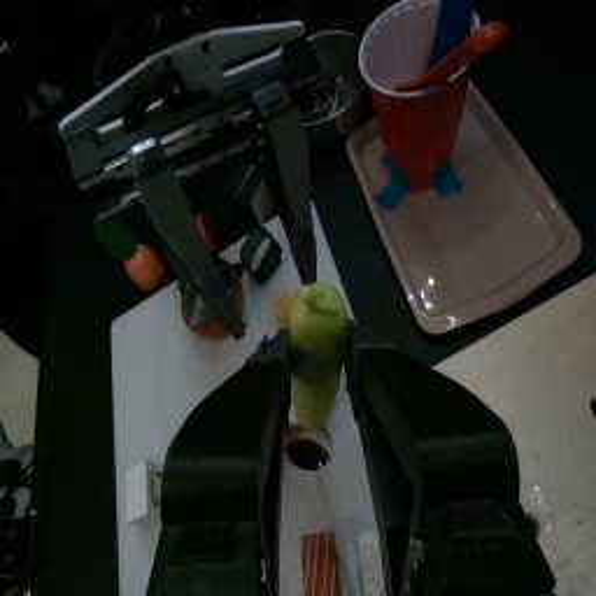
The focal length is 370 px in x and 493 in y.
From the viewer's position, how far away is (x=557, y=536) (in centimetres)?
24.4

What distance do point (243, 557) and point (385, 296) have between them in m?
0.30

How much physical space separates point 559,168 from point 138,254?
17.08 inches

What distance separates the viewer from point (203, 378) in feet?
1.22

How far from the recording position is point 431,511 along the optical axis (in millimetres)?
70

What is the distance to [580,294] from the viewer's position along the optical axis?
0.979ft

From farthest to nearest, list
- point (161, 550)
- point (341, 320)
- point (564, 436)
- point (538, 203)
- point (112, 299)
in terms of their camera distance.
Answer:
point (112, 299)
point (538, 203)
point (564, 436)
point (341, 320)
point (161, 550)

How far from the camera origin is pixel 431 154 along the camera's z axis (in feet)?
1.11

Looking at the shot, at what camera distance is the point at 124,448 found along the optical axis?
0.37 m

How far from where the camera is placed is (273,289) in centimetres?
38.0

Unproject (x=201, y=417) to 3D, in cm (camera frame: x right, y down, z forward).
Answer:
(-2.2, 2.0, 8.3)

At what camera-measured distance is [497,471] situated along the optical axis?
0.07 meters

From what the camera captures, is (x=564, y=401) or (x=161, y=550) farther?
(x=564, y=401)

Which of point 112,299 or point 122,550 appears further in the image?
point 112,299

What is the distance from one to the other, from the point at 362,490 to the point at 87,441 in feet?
0.98

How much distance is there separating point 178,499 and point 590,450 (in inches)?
11.83

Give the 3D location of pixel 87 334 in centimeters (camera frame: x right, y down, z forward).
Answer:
(-26.4, 3.3, 45.6)

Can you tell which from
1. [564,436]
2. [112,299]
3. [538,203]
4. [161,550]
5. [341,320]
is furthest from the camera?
[112,299]

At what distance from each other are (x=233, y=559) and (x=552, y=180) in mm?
397

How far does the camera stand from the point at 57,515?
379 mm

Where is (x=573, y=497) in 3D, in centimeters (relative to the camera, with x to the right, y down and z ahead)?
(19.0, 10.2, 24.9)

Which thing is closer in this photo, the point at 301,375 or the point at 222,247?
the point at 301,375

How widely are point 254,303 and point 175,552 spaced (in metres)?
0.32
